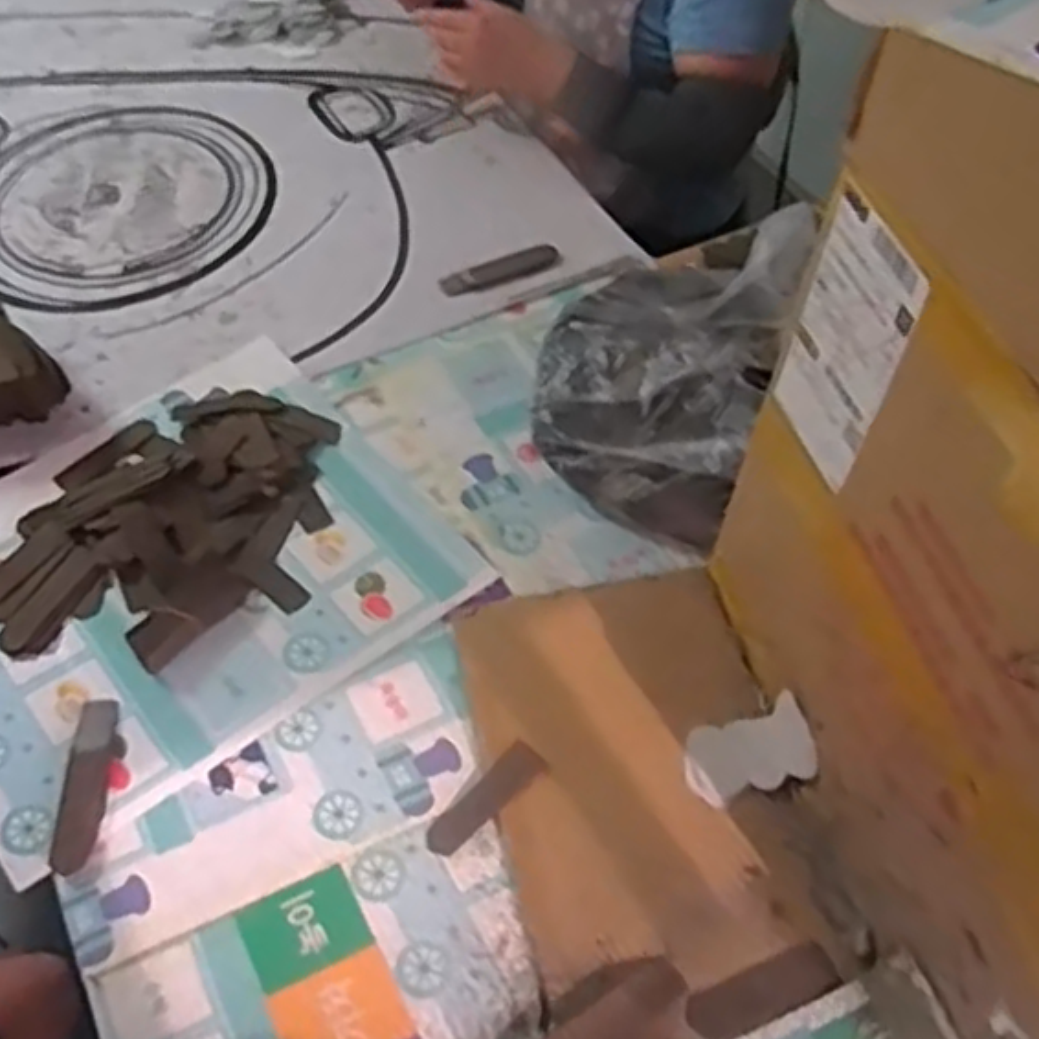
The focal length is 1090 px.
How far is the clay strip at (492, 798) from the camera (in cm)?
81.1
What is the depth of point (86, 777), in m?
0.82
